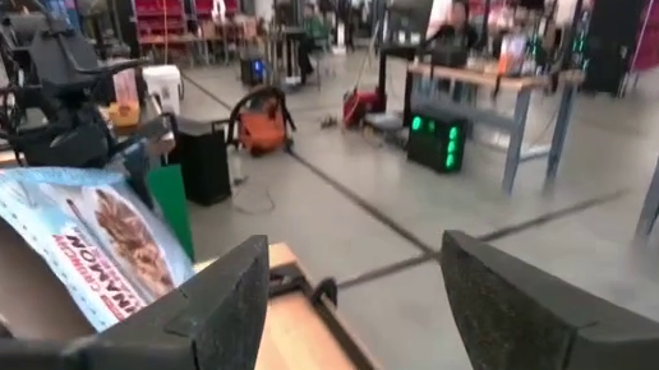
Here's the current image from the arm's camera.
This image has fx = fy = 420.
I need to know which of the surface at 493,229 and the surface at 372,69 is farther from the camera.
It would be the surface at 372,69.
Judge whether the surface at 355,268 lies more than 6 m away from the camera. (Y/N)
N
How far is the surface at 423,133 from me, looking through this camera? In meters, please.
It's about 4.12 m away.
